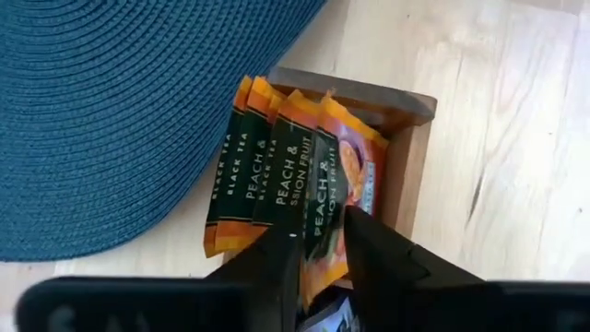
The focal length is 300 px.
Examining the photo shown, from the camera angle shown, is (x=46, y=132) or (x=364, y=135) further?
(x=46, y=132)

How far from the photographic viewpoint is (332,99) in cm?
11.7

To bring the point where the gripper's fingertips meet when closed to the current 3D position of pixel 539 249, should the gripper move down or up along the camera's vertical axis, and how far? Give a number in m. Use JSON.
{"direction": "down", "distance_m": 0.029}

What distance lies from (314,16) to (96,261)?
7.78 inches

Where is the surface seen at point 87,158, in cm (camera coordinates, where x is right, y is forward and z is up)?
(-12.4, 17.4, 0.7)

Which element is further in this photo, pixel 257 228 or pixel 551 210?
pixel 551 210

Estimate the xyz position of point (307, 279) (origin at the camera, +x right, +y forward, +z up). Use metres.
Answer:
(0.003, 0.103, -0.038)

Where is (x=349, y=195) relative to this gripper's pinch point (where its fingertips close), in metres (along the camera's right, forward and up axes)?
(0.011, 0.011, 0.009)

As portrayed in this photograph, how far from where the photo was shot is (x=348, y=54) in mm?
183

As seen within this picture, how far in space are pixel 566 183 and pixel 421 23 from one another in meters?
0.131

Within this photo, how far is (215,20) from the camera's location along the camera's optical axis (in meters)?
0.178

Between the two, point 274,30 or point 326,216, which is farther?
point 274,30

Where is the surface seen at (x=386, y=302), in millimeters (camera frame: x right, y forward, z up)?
(21, 69, -31)

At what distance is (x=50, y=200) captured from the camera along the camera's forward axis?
17.2 centimetres

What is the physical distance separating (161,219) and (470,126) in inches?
7.63

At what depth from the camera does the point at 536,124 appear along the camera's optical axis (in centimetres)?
18.0

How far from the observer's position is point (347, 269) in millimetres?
120

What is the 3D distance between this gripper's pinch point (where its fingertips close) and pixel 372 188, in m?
0.039

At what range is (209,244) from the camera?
107 mm

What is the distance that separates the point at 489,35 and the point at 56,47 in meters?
0.265

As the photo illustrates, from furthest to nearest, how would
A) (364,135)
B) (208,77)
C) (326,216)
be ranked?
(208,77)
(364,135)
(326,216)

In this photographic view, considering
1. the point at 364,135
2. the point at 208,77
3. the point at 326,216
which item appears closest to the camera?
the point at 326,216

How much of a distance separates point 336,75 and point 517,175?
0.412 ft

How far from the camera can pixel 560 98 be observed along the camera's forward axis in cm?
18.0

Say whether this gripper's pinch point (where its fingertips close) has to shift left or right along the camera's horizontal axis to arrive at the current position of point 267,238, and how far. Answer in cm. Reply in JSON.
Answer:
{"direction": "left", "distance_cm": 1.8}

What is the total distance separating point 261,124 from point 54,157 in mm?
143

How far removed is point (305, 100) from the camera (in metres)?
0.121
